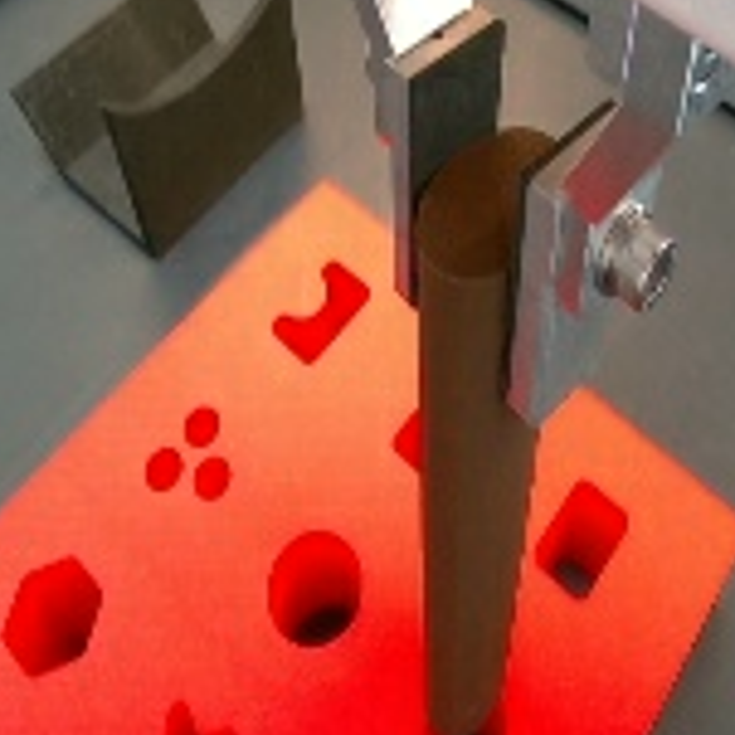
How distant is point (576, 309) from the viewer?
11.0 cm

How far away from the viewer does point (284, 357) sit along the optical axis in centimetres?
33.0

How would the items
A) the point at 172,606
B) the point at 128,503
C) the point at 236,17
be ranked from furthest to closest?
the point at 236,17 → the point at 128,503 → the point at 172,606

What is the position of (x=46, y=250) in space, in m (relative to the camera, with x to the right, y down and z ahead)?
(-0.175, -0.047, 0.443)

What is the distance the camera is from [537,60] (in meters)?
0.49

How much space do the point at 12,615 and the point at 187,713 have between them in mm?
73

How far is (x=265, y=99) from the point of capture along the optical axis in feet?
1.49

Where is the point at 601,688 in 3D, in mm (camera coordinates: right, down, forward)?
(81, 84, 252)

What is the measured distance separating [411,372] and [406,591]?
0.249 feet

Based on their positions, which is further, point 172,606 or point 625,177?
point 172,606

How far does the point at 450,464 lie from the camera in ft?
0.50

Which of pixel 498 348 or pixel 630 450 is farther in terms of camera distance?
pixel 630 450

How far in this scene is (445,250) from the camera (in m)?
0.13

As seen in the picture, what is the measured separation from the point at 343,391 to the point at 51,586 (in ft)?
0.41

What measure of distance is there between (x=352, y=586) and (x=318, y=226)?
131mm

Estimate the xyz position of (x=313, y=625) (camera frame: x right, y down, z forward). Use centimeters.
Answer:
(-2.2, 8.1, 31.7)

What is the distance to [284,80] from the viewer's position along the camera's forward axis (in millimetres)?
459

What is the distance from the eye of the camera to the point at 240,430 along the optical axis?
0.31m

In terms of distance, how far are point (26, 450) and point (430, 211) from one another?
30.8 cm

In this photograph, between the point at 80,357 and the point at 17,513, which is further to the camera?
the point at 80,357

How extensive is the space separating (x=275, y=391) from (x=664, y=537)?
16.2cm

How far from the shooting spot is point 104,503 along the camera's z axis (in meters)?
0.30

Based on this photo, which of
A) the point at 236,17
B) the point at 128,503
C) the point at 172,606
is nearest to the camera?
the point at 172,606
